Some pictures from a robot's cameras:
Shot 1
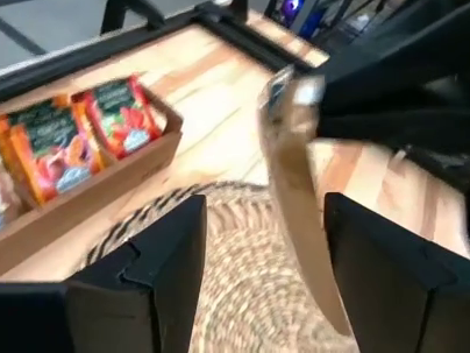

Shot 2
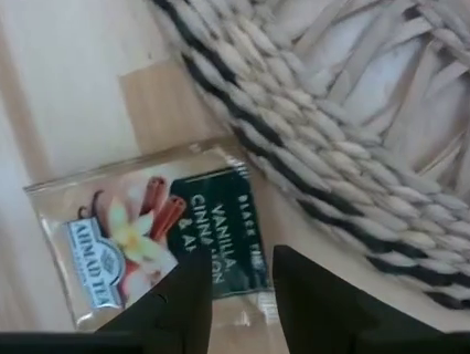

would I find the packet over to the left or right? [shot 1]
left
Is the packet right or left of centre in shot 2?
left
